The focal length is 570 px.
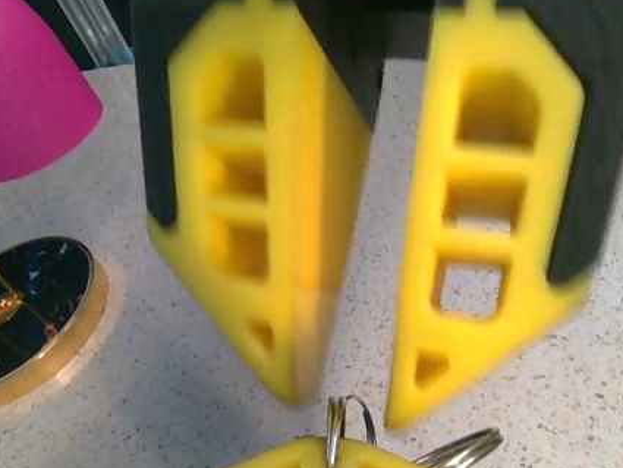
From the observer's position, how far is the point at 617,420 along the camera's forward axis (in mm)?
263

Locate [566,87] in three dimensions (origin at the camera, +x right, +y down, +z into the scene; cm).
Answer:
(3.1, -1.8, 6.8)

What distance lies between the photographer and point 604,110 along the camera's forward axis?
0.068 metres

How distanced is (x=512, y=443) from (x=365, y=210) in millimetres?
201

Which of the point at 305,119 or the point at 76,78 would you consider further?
the point at 76,78

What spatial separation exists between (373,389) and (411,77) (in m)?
0.322

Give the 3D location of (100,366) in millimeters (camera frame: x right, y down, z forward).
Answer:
(-145, 91, 390)

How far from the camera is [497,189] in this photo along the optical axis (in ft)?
0.257

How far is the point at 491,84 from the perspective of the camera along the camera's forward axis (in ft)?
0.244

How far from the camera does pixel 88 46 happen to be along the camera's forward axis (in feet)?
2.627

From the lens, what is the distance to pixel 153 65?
8.5 centimetres

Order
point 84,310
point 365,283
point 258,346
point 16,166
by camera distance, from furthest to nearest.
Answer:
1. point 84,310
2. point 365,283
3. point 16,166
4. point 258,346

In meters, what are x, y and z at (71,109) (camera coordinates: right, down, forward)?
(-0.130, -0.067, 0.314)

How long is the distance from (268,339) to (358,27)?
0.061m

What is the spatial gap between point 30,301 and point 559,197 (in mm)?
438

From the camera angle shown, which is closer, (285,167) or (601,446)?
(285,167)

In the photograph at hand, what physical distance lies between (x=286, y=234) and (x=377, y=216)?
333 mm

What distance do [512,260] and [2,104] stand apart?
28.8 centimetres

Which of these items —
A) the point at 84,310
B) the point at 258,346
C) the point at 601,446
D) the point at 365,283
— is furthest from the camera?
the point at 84,310

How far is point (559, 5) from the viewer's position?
67 millimetres

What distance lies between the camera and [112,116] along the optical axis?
66.0cm

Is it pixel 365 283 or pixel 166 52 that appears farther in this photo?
pixel 365 283

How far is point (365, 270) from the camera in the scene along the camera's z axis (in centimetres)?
37.9
